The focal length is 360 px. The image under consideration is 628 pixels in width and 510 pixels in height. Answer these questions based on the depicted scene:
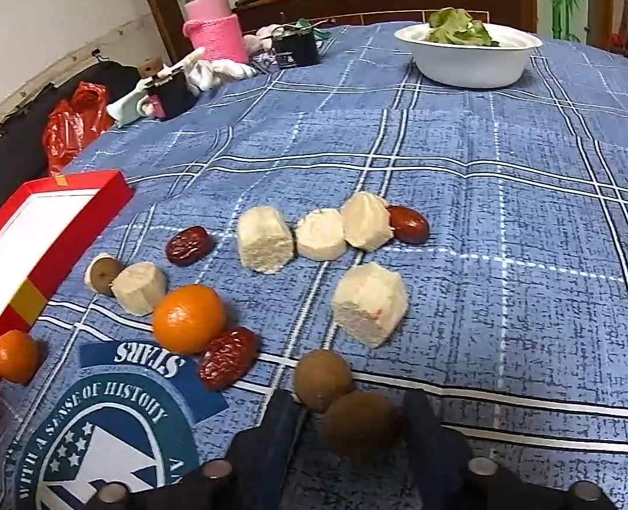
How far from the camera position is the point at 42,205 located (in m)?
0.36

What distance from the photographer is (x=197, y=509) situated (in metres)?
0.06

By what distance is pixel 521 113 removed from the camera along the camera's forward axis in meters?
0.26

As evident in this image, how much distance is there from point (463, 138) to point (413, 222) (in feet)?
0.39

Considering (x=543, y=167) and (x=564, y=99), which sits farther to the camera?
(x=564, y=99)

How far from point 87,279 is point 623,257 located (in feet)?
1.05

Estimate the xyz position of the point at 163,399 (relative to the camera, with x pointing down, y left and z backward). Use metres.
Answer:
(0.063, 0.070, -0.145)

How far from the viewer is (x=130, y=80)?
1272 mm

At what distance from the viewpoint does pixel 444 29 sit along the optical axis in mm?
298

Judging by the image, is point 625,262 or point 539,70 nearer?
point 625,262

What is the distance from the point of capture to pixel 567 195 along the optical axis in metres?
0.18

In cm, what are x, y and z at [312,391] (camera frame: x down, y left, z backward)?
(4.6, 0.1, -11.8)

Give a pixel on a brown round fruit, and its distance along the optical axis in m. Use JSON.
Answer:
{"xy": [362, 426], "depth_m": 0.100}

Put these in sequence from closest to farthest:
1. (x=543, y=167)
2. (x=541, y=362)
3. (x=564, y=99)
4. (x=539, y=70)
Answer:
(x=541, y=362) < (x=543, y=167) < (x=564, y=99) < (x=539, y=70)

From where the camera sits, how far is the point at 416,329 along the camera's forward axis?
142mm

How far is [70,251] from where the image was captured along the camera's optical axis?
24.7 cm

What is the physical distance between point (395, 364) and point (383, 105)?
248 millimetres

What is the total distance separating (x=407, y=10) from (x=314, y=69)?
2.704 feet
